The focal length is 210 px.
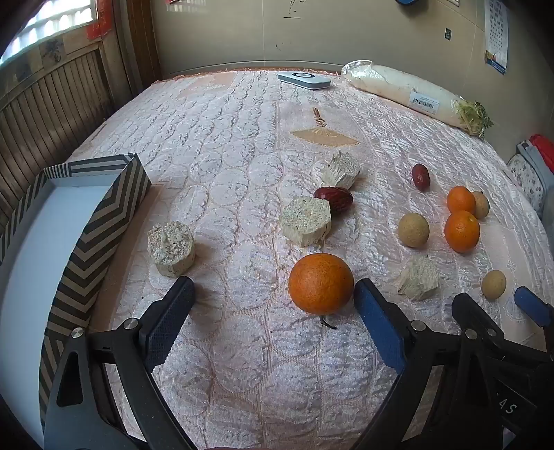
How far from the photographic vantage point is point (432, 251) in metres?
0.129

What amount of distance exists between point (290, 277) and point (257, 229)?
2.00 inches

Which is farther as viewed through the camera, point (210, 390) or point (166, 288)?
point (166, 288)

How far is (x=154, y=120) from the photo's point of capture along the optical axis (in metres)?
0.260

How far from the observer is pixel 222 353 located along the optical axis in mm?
95

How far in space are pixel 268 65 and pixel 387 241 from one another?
27.05 inches

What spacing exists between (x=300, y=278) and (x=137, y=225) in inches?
5.15

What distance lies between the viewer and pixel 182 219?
146 mm

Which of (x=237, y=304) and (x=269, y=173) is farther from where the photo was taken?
(x=269, y=173)

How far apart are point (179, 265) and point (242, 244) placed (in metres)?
0.042

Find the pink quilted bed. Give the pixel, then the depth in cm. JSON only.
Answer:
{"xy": [242, 145], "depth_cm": 20.1}

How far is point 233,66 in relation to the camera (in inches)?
21.87

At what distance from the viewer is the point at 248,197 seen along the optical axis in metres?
0.159

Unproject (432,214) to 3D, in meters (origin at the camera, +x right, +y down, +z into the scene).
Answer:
(0.141, -0.011, 0.151)

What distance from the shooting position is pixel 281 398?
8.1 centimetres

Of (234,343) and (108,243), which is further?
(108,243)

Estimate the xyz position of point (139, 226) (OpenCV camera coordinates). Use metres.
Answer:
(-0.104, 0.000, 0.142)

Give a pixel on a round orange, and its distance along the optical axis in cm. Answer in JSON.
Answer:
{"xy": [321, 283], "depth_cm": 9.1}

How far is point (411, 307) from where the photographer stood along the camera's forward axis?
10.6 centimetres
